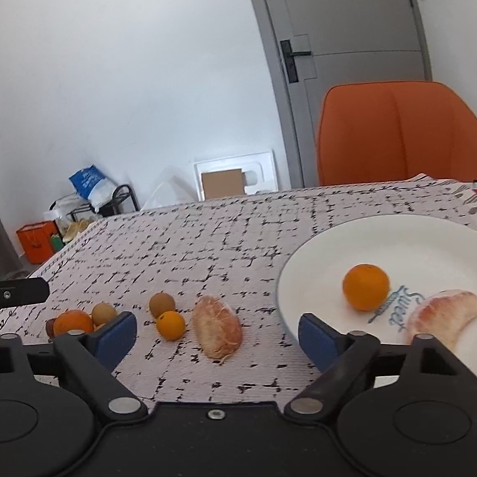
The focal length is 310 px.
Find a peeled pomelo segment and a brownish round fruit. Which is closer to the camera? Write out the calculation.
Peeled pomelo segment: pixel (444, 314), depth ≈ 16.9 cm
Brownish round fruit: pixel (162, 304), depth ≈ 27.7 cm
Depths: 16.9 < 27.7
Answer: peeled pomelo segment
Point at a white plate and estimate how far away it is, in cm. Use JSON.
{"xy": [457, 242], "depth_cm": 22.0}
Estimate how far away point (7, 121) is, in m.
1.928
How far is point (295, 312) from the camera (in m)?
0.207
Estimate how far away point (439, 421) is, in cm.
4.2
